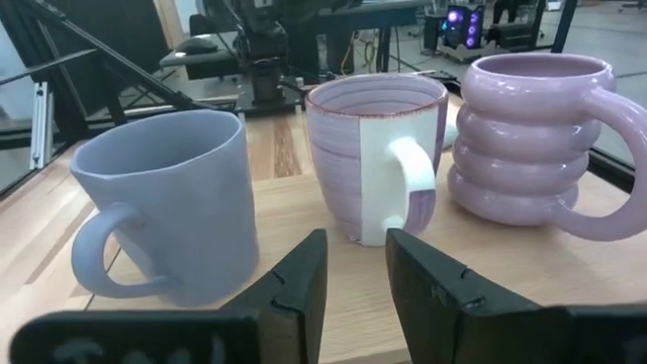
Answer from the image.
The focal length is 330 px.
the white-handled mug size along longest axis (cm) ... 11.9
the white-handled mug depth from viewpoint (cm) ... 17.9
the white-handled mug_width (cm) ... 7.7
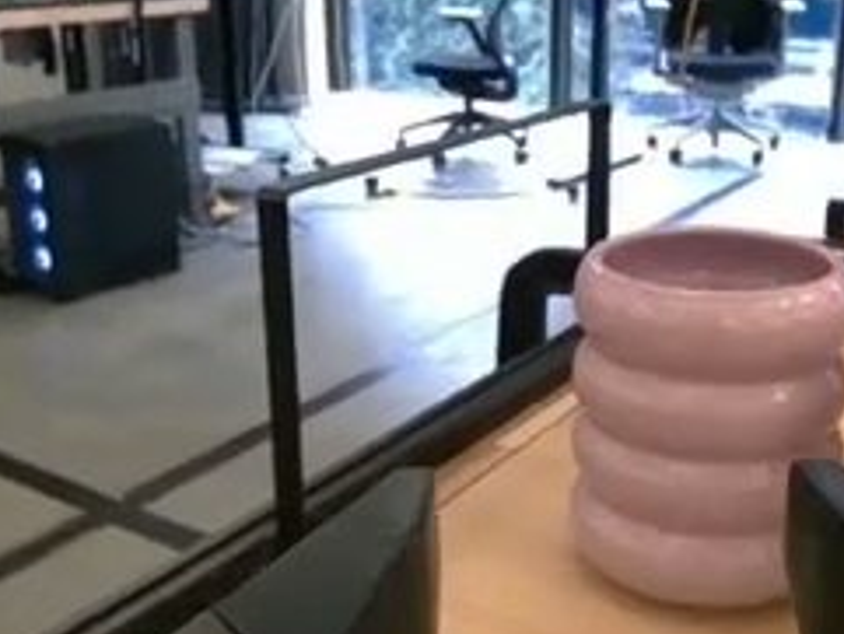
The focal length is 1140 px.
the ribbed mug size along longest axis (cm) ... 12.2
the ribbed mug depth from viewpoint (cm) ... 33.0
the ribbed mug_width (cm) ... 7.9
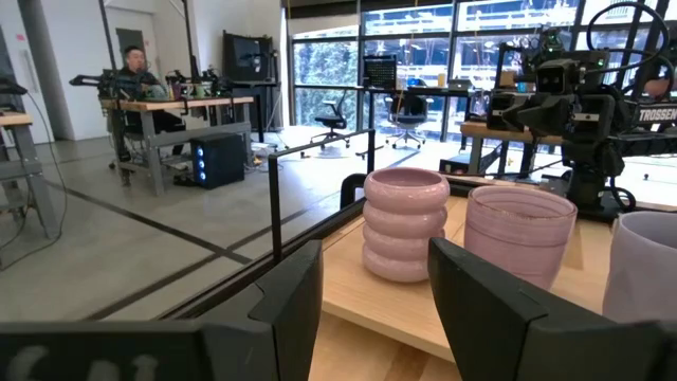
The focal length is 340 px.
the ribbed mug at pixel (405,221) depth from viewpoint (cm) ... 33.0
